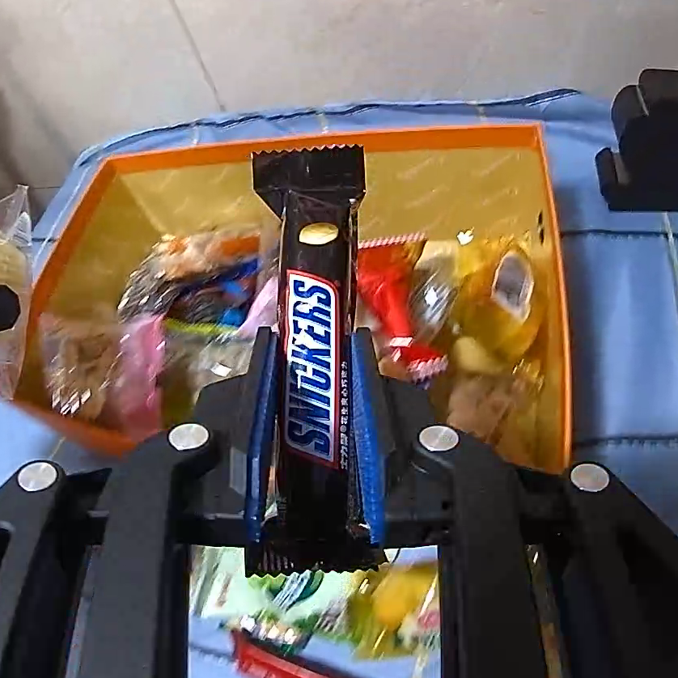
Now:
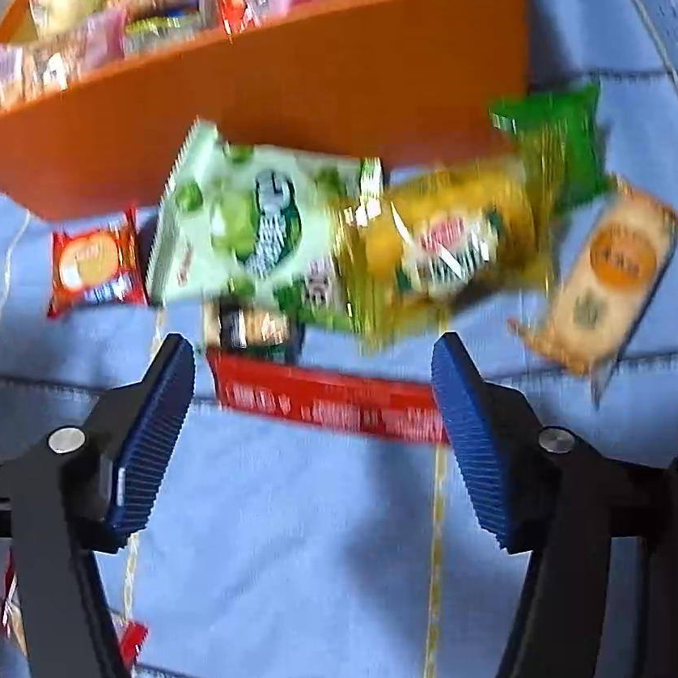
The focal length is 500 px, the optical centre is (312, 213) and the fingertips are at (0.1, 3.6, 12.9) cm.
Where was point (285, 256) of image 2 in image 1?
[306, 595]
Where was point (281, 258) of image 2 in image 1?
[302, 596]
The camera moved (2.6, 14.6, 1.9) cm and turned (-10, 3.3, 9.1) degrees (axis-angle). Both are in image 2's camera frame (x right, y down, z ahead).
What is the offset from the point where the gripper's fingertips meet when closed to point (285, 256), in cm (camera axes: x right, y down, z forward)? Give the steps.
In image 1: (306, 595)
Lens distortion: too large to triangulate
Depth ≈ 22.6 cm
Right of the camera = (x - centre x) × depth / focal length = (285 - 312) × 22.6 / 500 = -1.2 cm
Down from the camera = (y - centre y) × depth / focal length = (256 - 213) × 22.6 / 500 = 1.9 cm
Offset = (right, down, depth) - fingertips = (-1.2, 1.9, 22.6) - (0.1, 3.6, 12.9) = (-1.3, -1.7, 9.7) cm
Between the fingers? no
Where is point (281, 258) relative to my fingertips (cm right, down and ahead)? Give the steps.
In image 1: (302, 596)
Lens distortion: too large to triangulate
Depth ≈ 22.5 cm
Right of the camera = (x - centre x) × depth / focal length = (281 - 312) × 22.5 / 500 = -1.4 cm
Down from the camera = (y - centre y) × depth / focal length = (258 - 213) × 22.5 / 500 = 2.0 cm
Offset = (right, down, depth) - fingertips = (-1.4, 2.0, 22.5) - (0.1, 3.6, 12.9) = (-1.5, -1.6, 9.6) cm
Between the fingers? no
